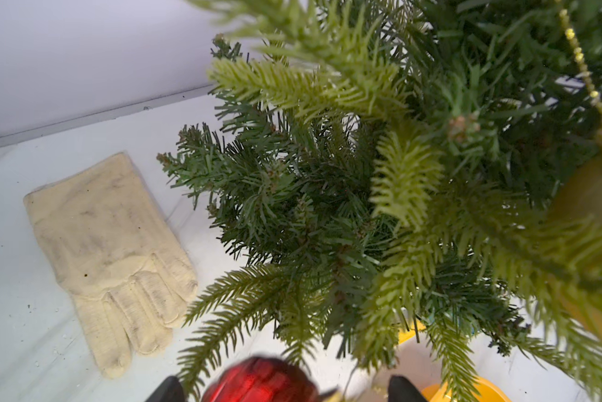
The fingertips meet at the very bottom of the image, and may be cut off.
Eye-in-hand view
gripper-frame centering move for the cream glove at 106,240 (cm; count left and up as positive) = (23.1, -11.0)
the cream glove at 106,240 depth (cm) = 38.7
